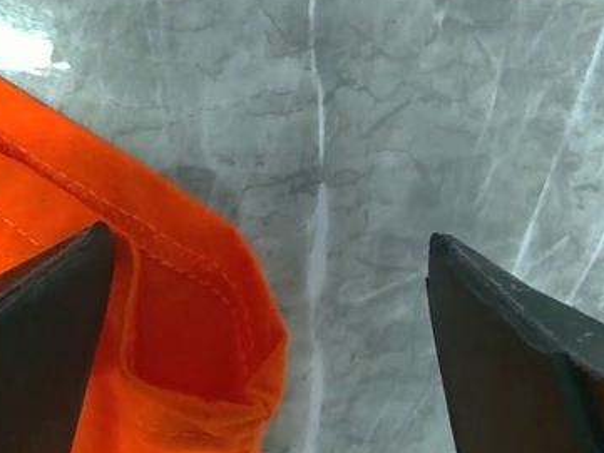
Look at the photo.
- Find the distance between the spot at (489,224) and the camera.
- 18.3 centimeters
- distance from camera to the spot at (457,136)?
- 17.3 centimeters
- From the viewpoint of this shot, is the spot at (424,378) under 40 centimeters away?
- Yes
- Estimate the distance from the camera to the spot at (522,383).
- 9.0 centimeters
